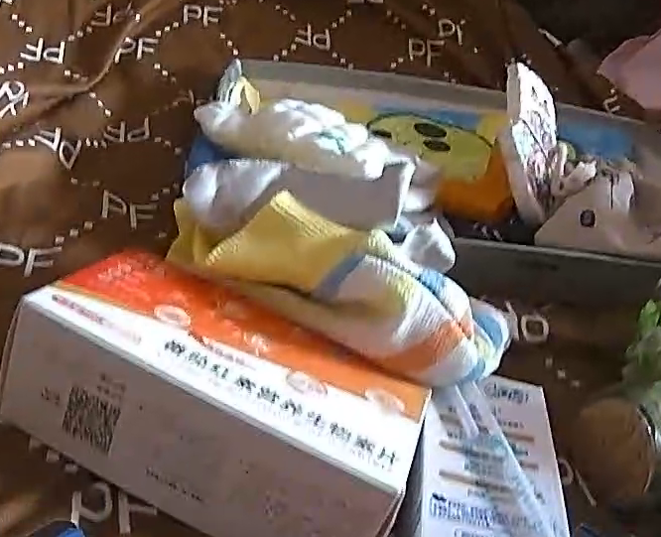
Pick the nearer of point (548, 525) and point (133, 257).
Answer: Point (548, 525).
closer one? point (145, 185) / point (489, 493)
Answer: Point (489, 493).
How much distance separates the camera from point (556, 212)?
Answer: 16.5 inches.
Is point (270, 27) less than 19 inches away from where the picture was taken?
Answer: No.
